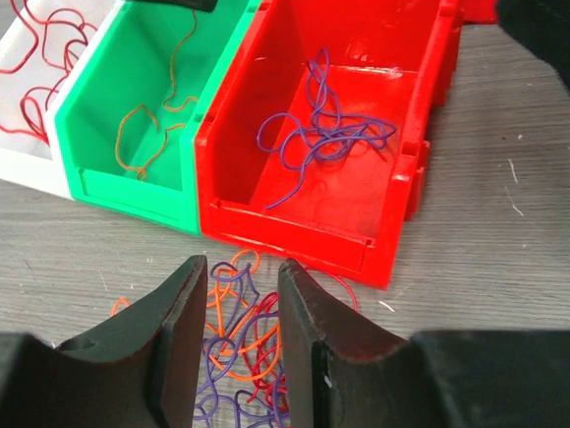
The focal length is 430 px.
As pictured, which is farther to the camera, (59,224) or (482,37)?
(59,224)

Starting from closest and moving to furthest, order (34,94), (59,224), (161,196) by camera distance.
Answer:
(161,196) → (59,224) → (34,94)

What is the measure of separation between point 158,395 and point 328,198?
0.776 ft

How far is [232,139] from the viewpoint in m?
0.262

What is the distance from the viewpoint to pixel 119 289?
30.6cm

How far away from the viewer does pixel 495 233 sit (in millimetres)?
258

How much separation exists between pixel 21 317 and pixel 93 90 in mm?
187

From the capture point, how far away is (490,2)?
0.317m

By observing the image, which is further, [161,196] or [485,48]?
[485,48]

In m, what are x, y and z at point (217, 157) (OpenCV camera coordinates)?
(-0.041, -0.033, 0.252)

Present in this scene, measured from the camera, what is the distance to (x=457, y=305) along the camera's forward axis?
0.808ft

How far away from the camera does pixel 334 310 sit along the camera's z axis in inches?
3.77

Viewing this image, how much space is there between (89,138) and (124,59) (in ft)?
0.226

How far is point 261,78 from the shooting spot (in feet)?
0.918

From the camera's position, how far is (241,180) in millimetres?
284

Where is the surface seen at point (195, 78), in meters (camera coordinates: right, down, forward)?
(-0.081, -0.121, 0.374)

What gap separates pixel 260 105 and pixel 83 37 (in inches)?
8.87

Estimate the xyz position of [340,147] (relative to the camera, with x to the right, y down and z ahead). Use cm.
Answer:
(3.8, -4.7, 30.6)

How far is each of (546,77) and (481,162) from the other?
7.6cm

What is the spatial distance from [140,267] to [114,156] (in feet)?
0.302

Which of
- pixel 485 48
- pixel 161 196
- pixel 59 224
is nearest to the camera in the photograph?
pixel 161 196

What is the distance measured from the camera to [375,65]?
1.062 feet

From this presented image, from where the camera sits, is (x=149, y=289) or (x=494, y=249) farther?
(x=149, y=289)
